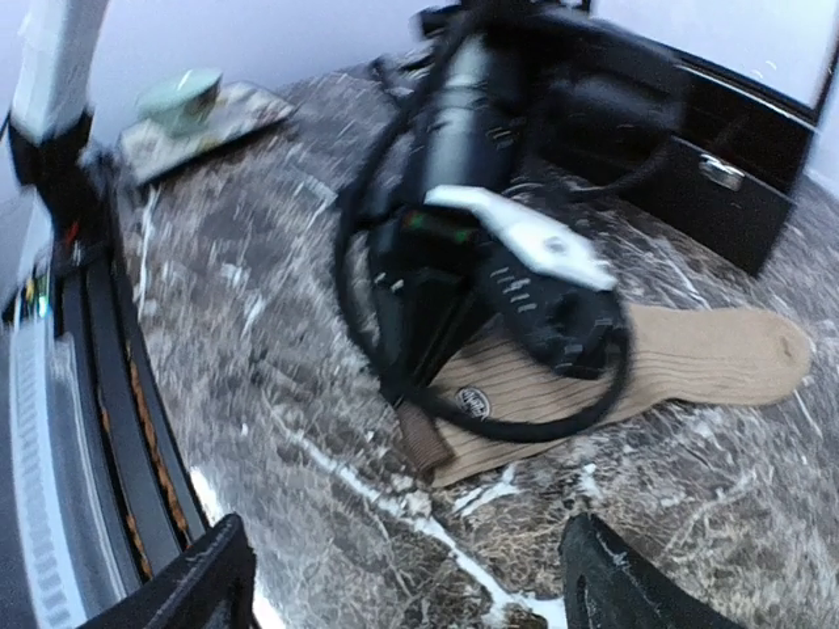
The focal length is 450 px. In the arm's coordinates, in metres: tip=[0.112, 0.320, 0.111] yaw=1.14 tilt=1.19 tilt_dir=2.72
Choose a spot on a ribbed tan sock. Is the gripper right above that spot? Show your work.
Ribbed tan sock: pixel (743, 357)
Going straight down, the gripper lands at: (418, 596)
Offset right in the image ~ 0.218 m
Offset up in the image ~ 0.117 m
Image right, in the arm's axes = (cos(yaw), sin(yaw)) = (cos(1.14), sin(1.14)) = (0.418, 0.909)
Image up, in the arm's axes = (-sin(yaw), cos(yaw)) = (-0.909, 0.418)
Move = offset right * image right + offset up * image up = 0.218 * (0.418, 0.909) + 0.117 * (-0.909, 0.418) = (-0.015, 0.247) m
New position = tip + move = (0.112, 0.320) + (-0.015, 0.247) = (0.097, 0.567) m
Length of the move = sqrt((-0.015)**2 + 0.247**2) = 0.247 m
Lined up (within 0.02 m)? 0.247 >= 0.02, so no
